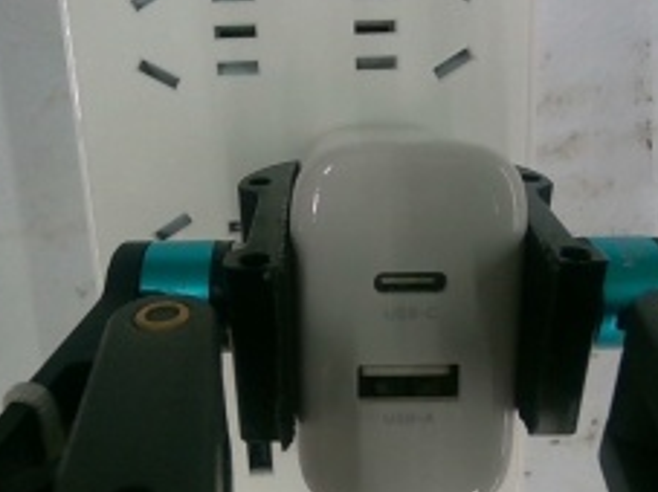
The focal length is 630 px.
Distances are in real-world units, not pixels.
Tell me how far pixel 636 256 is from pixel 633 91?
0.081m

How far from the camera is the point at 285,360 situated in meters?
0.088

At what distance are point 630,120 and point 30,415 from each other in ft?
0.464

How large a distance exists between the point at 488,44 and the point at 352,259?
0.176ft

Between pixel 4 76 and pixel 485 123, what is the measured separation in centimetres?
10.5

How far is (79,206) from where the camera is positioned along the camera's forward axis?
14.8 centimetres

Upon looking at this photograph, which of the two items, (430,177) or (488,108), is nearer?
(430,177)

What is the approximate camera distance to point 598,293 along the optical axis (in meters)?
0.080

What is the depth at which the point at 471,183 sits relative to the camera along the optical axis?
3.48 inches

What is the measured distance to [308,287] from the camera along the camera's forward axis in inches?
3.60

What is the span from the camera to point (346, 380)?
0.308 feet

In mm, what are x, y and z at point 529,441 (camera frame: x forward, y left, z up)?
(168, -54, -53)

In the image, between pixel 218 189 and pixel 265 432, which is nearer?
pixel 265 432

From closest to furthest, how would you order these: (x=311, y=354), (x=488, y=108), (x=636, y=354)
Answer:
(x=636, y=354) < (x=311, y=354) < (x=488, y=108)

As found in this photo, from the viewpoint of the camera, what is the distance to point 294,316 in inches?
3.65

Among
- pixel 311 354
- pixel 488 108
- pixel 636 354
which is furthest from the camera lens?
pixel 488 108

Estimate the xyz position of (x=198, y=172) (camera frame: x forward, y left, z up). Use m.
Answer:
(0.118, 0.024, 0.014)

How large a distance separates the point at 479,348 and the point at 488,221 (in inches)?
0.74

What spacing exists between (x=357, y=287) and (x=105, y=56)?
2.51 inches

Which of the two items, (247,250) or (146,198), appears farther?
(146,198)

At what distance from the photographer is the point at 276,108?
0.116 metres

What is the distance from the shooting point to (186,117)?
0.381ft

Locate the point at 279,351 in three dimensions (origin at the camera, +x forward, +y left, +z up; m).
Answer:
(0.084, 0.007, -0.014)
